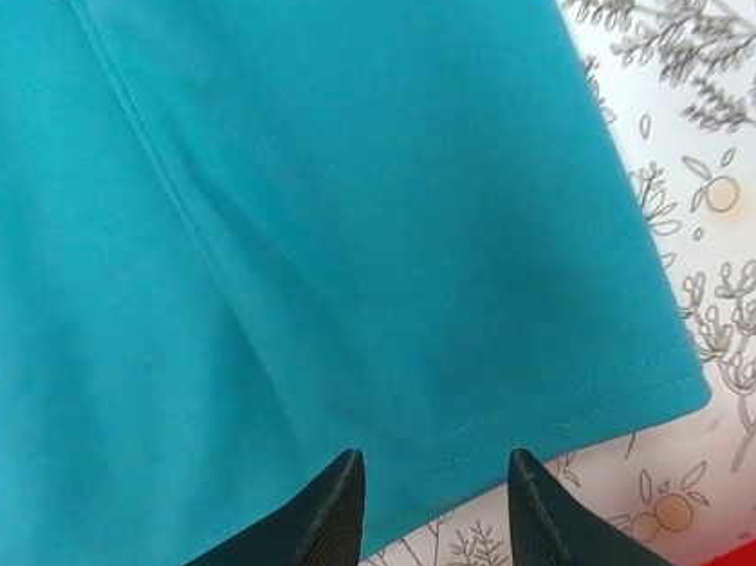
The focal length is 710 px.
[request] What lateral correction lines the TCP up with the cloth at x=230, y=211? Reply in plain English.
[reply] The left-right offset of the cloth with respect to the end effector is 0.055 m to the left.
[request] How far must the end effector move forward until its tips are level with the cloth? Reply in plain English.
[reply] The axial distance from the jaws to the cloth is 0.072 m.
